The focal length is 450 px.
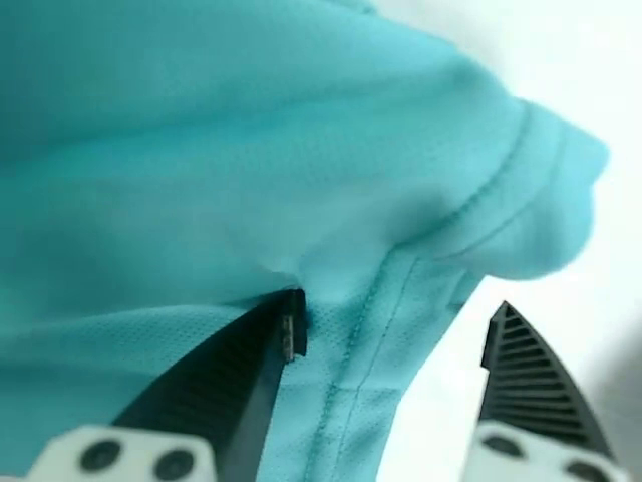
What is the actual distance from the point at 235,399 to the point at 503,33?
98 mm

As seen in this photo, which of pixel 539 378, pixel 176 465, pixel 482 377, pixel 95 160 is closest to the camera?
pixel 176 465

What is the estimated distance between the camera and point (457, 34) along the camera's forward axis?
0.336 ft

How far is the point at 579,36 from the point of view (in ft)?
0.33

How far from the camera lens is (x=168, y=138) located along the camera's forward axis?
112mm

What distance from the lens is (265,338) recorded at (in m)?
0.11

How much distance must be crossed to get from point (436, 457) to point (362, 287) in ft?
0.24

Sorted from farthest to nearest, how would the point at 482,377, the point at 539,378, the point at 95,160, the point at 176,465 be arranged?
the point at 482,377, the point at 95,160, the point at 539,378, the point at 176,465

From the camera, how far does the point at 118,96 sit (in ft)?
0.35

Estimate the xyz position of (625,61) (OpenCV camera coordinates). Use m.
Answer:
(0.067, -0.041, 0.103)

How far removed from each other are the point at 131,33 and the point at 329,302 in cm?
8.3

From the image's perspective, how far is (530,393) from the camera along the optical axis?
0.09m

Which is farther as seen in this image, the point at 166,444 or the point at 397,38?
the point at 397,38

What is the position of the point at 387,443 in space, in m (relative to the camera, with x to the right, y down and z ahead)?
(0.019, 0.069, 0.154)

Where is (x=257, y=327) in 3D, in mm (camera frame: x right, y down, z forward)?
(-18, 22, 113)

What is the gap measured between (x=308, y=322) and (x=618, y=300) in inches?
3.47

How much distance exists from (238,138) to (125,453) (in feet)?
0.23

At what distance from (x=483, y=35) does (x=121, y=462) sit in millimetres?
109

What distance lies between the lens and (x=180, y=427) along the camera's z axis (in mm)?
81

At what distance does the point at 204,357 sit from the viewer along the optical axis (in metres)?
0.10

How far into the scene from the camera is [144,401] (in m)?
0.09

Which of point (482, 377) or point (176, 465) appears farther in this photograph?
point (482, 377)

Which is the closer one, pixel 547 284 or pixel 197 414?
pixel 197 414
